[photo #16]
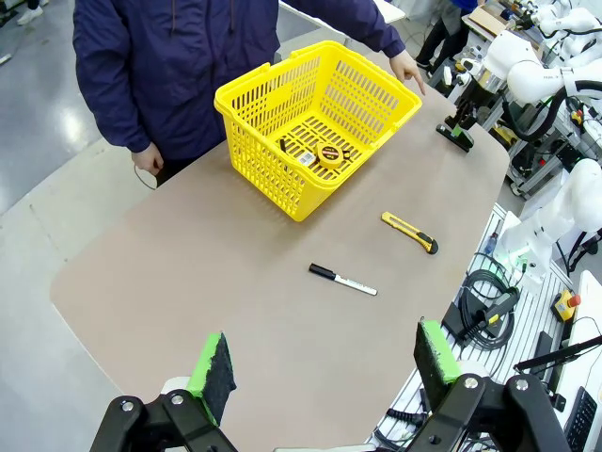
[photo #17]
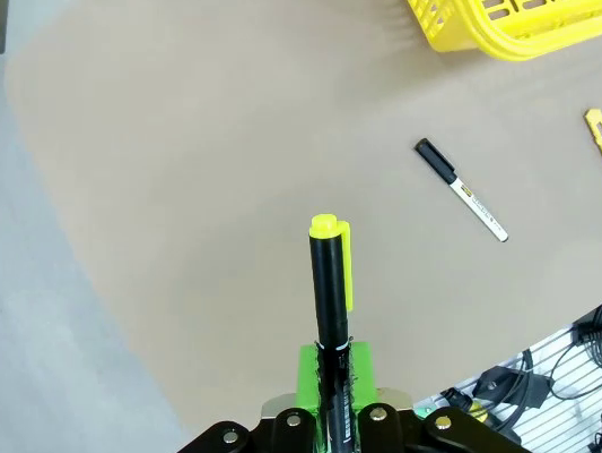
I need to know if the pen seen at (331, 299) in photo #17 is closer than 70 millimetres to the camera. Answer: no
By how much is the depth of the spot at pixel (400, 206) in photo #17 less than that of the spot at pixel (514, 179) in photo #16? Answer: 1807 millimetres
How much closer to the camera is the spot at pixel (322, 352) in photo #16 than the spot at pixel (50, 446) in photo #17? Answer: 1021 millimetres
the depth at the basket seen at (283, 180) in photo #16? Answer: 563 millimetres
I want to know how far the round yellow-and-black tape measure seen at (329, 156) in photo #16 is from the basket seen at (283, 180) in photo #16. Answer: 213 millimetres
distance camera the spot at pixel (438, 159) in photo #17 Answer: 376 millimetres
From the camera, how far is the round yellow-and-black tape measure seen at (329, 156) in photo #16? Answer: 737 millimetres
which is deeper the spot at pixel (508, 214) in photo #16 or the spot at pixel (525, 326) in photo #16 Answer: the spot at pixel (508, 214) in photo #16
